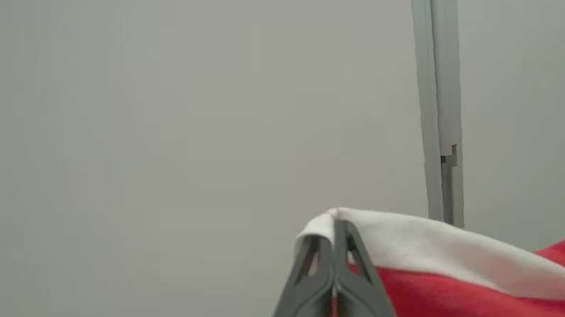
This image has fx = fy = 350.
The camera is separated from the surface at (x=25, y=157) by 16.3 inches.
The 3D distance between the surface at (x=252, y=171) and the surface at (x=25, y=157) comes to 9.5 inches.
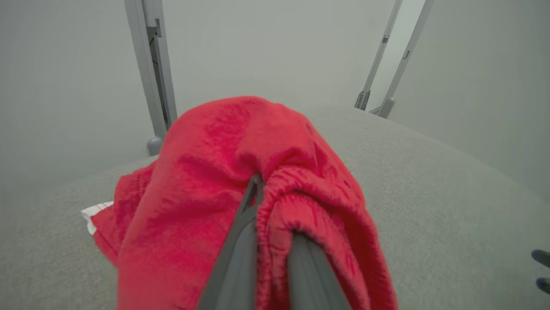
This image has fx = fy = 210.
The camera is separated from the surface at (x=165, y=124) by 21.9 inches.
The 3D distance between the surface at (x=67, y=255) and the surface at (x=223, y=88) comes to 21.5 inches.
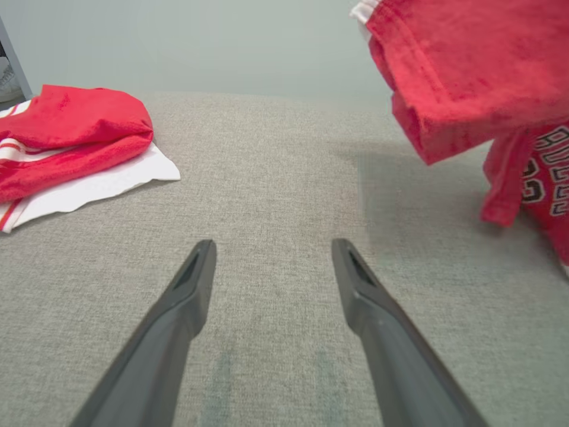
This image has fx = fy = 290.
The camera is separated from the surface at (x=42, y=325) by 5.7 inches.
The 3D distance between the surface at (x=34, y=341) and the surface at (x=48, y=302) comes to 0.9 inches.
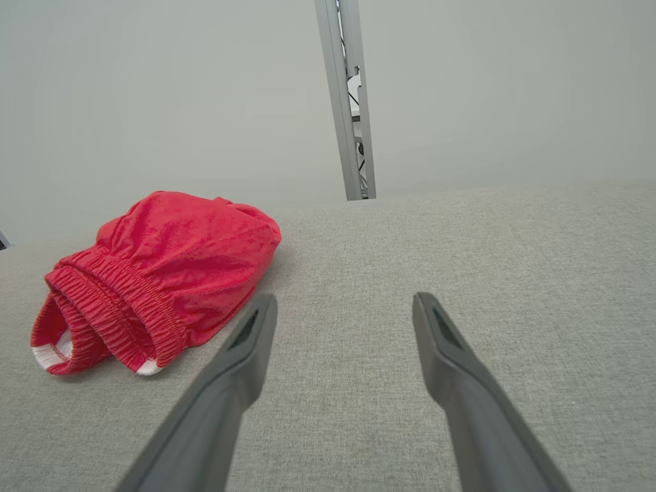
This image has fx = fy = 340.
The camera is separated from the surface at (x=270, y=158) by 28.9 inches.
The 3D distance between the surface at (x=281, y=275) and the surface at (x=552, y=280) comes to 8.5 inches.
